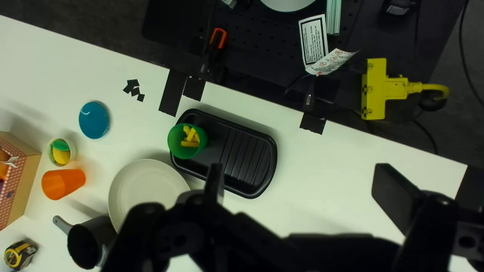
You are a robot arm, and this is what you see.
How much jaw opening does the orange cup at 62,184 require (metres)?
0.069 metres.
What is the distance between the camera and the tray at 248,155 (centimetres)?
63.7 centimetres.
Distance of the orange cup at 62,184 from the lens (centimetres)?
70.1 centimetres.
